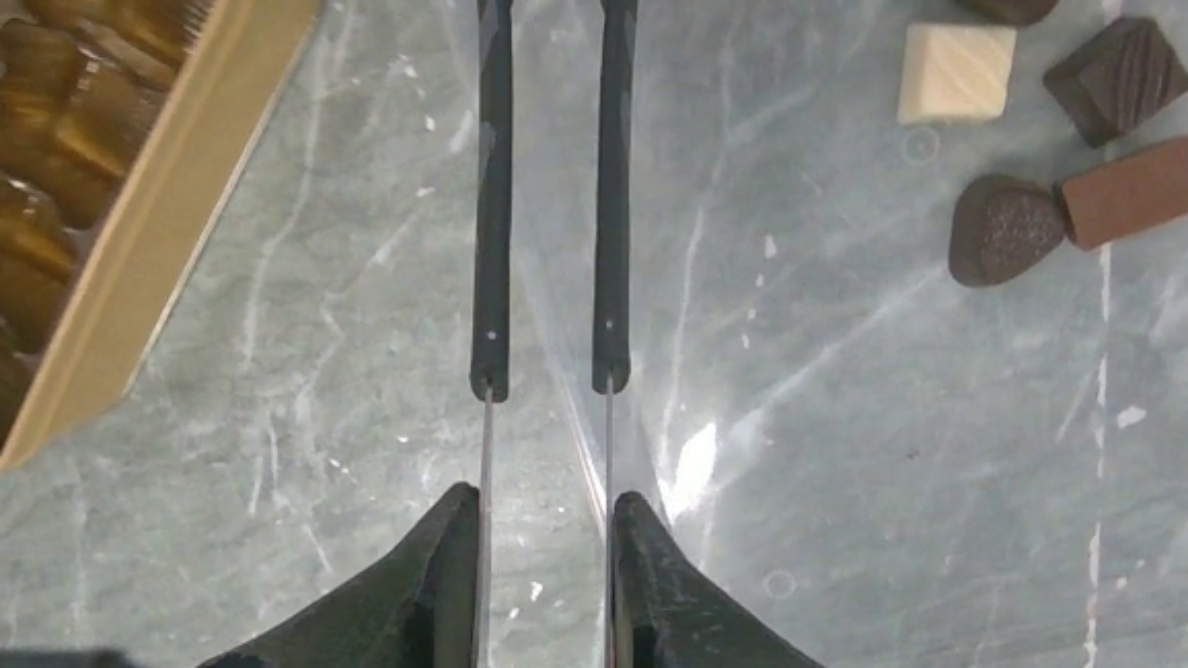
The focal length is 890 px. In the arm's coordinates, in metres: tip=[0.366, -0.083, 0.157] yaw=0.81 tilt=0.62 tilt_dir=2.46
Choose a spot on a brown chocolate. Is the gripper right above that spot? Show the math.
Brown chocolate: at (1139, 192)
Where the gripper would land: (599, 335)
Error right in the image ≈ 0.149 m
Error up in the image ≈ 0.048 m
Image right, in the arm's axes = (cos(yaw), sin(yaw)) = (cos(0.81), sin(0.81)) = (0.689, 0.724)
Image up, in the arm's axes = (-sin(yaw), cos(yaw)) = (-0.724, 0.689)
Move = error right × image right + error up × image up = 0.149 × (0.689, 0.724) + 0.048 × (-0.724, 0.689) = (0.068, 0.141) m
Target = tip + move = (0.366, -0.083) + (0.068, 0.141) = (0.434, 0.058) m
Distance to move = √(0.068² + 0.141²) = 0.157 m
Lined up (within 0.02 m)? 0.157 ≥ 0.02, so no
